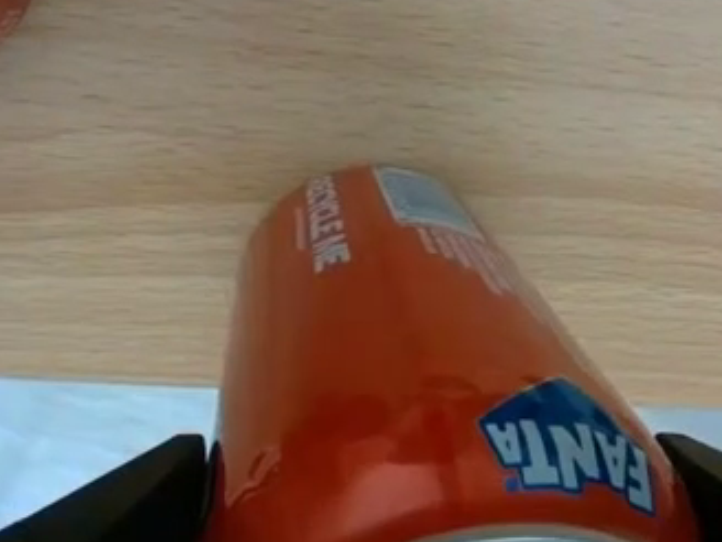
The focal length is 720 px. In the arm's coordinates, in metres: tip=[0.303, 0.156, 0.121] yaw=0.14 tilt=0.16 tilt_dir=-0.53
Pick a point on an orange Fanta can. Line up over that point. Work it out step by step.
Orange Fanta can: at (447, 485)
Spot straight below the gripper: (419, 464)
Gap right in the image: about -0.005 m, ignoring height (the point only appears right of the landing spot because of the viewpoint)
Gap up in the image: about 0.021 m, ignoring height (the point only appears below the landing spot because of the viewpoint)
Image right, in the arm's axes = (cos(yaw), sin(yaw)) = (cos(0.14), sin(0.14)) = (0.990, 0.140)
Image up, in the arm's axes = (-sin(yaw), cos(yaw)) = (-0.140, 0.990)
Move = gap right * image right + gap up * image up = -0.005 * (0.990, 0.140) + 0.021 * (-0.140, 0.990) = (-0.008, 0.020) m
Target = tip + move = (0.303, 0.156) + (-0.008, 0.020) = (0.295, 0.176) m
Length of the move = sqrt((-0.008)^2 + 0.020^2) = 0.022 m
Lined up to begin with (within 0.02 m)? 0.022 >= 0.02, so no
